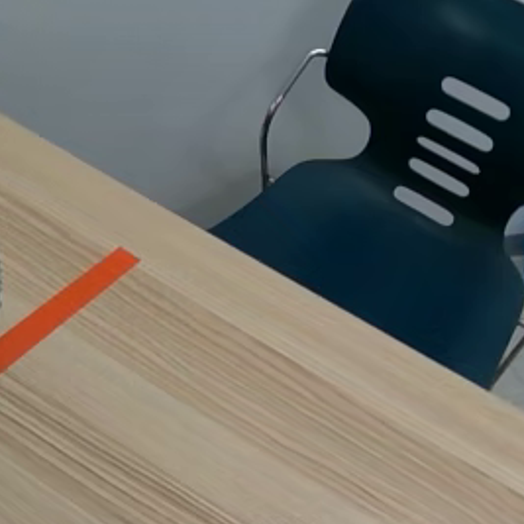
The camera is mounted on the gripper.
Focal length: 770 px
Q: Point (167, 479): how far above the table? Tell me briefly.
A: Relative to the table, the height of point (167, 479) is 0.0 cm.
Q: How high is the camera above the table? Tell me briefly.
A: The lens's height over the table is 39.7 cm.
